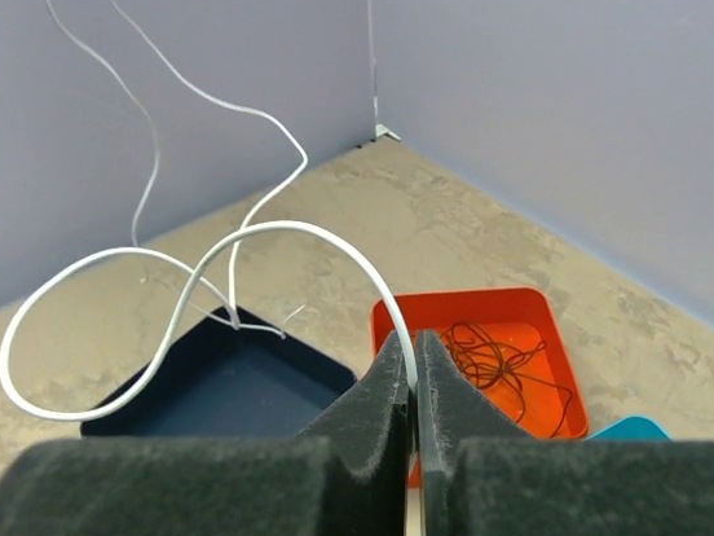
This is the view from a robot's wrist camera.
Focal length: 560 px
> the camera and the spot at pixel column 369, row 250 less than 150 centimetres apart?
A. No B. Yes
B
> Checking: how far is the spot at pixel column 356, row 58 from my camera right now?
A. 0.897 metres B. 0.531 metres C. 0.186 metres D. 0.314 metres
A
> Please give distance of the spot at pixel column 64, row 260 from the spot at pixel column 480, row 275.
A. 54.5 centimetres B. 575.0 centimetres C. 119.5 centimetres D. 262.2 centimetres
A
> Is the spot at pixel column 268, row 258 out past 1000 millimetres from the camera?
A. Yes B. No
B
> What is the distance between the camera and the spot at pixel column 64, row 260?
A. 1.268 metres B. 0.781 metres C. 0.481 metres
B
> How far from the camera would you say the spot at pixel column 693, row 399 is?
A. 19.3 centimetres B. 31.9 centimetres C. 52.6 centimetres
C
